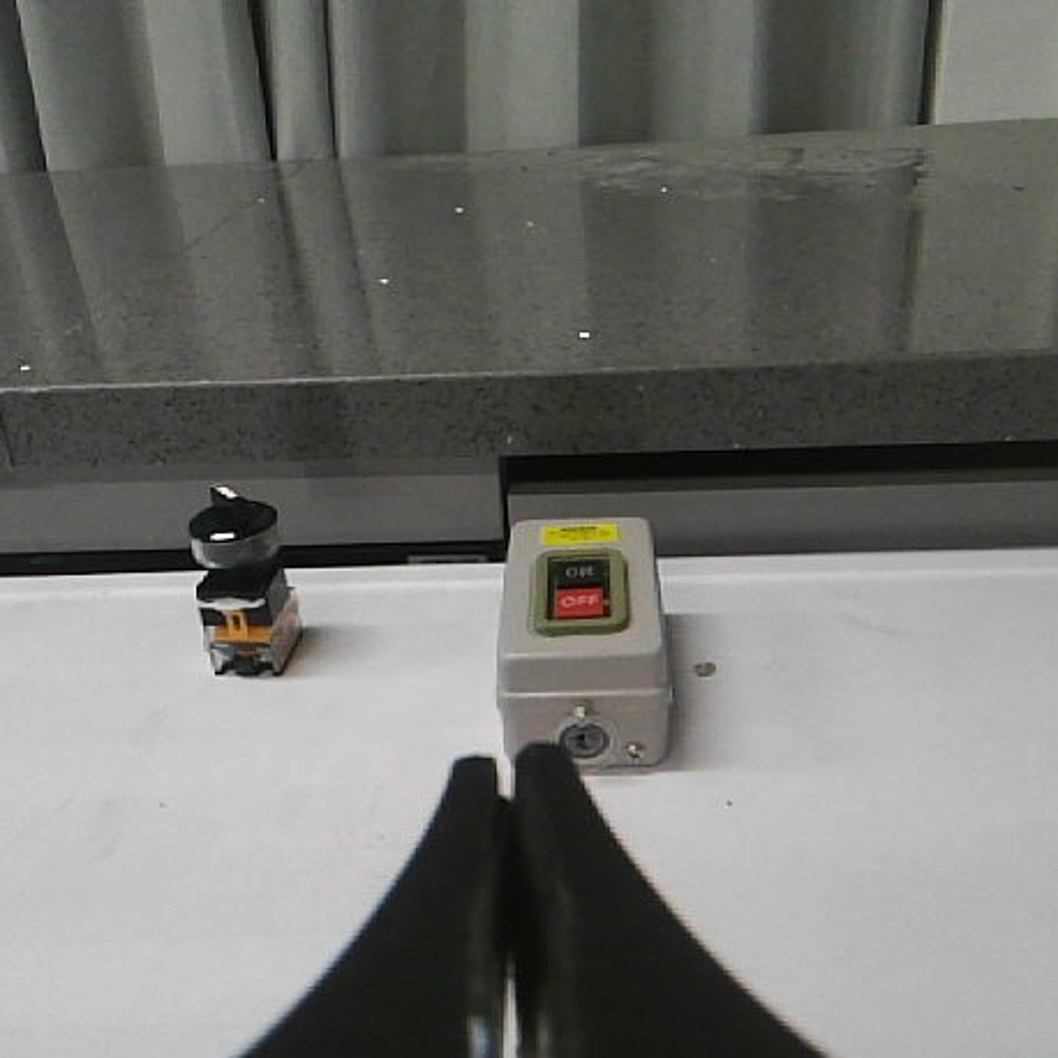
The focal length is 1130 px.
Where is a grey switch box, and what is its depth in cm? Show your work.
Pixel: (585, 664)
Edges: (500, 643), (664, 643)
Apparent size = 664 - 500 = 164 px
Physical size ~ 5.5 cm
Depth = focal length * physical size / apparent size = 1130 * 5.5 / 164 = 37.9 cm
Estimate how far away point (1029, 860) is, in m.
0.35
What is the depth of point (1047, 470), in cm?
50.1
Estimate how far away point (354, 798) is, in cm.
39.4
